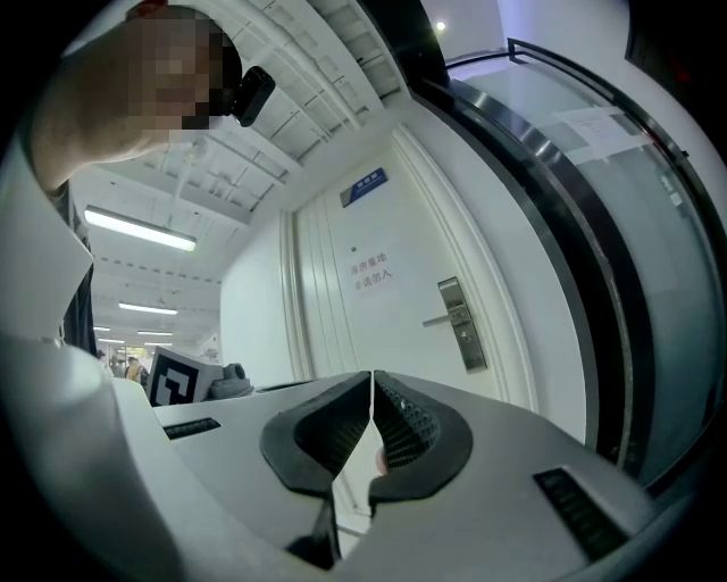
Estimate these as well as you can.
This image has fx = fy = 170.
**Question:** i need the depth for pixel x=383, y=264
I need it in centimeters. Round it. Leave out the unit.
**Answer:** 73

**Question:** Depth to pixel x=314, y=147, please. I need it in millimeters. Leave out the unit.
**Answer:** 1262

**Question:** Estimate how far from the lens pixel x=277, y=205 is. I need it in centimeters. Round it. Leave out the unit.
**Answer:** 132

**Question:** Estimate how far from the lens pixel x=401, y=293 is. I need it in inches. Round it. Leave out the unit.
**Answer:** 26

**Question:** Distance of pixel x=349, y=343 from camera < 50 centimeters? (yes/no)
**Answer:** No.

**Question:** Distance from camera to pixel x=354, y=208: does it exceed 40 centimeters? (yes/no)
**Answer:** Yes.

